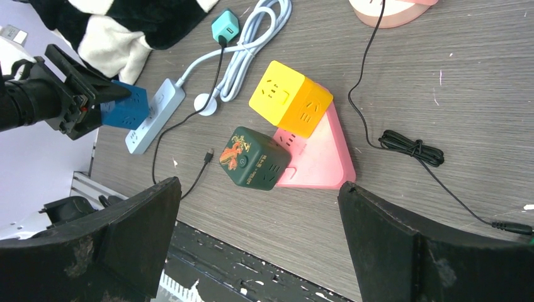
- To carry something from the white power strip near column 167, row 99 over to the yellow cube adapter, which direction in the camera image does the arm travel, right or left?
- Right
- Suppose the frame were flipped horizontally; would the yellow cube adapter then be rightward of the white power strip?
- No
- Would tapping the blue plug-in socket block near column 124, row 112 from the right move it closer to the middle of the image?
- No
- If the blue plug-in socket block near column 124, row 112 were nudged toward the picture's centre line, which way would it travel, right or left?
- Right
